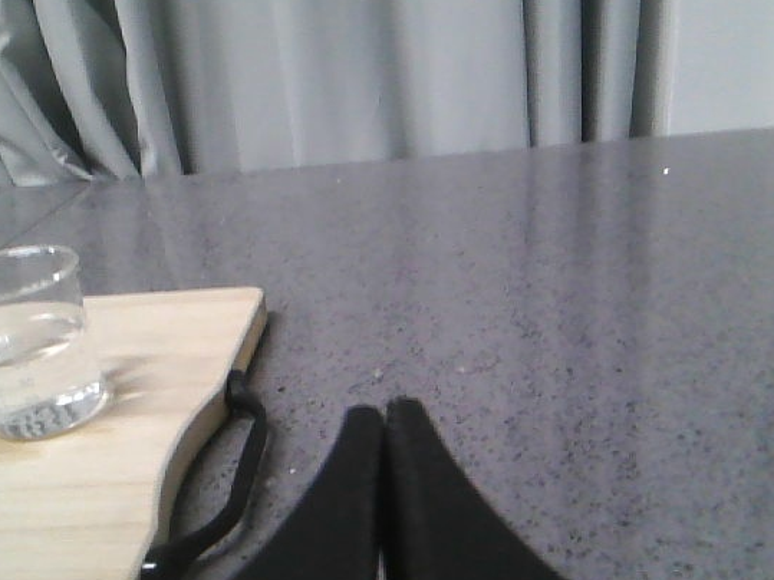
The left-right offset of the wooden cutting board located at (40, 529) with respect to the end effector is 10.7 centimetres left.
Ignoring sideways offset, the wooden cutting board is ahead of the fingertips along the approach axis by 7.9 centimetres.
In my own camera frame, to point at the wooden cutting board I have to go down.
